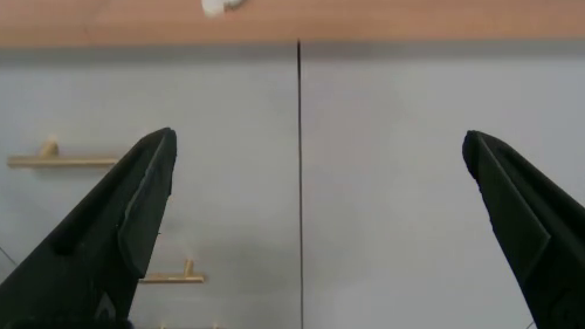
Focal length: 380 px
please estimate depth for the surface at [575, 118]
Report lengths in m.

In this image, the depth of the surface at [575, 118] is roughly 0.360 m.

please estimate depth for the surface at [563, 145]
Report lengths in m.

In this image, the depth of the surface at [563, 145] is roughly 0.390 m.

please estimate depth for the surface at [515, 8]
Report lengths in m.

In this image, the depth of the surface at [515, 8] is roughly 0.283 m.

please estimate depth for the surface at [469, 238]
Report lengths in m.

In this image, the depth of the surface at [469, 238] is roughly 0.541 m.

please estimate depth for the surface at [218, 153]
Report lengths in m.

In this image, the depth of the surface at [218, 153] is roughly 0.392 m.

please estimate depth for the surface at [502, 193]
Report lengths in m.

In this image, the depth of the surface at [502, 193] is roughly 0.103 m.

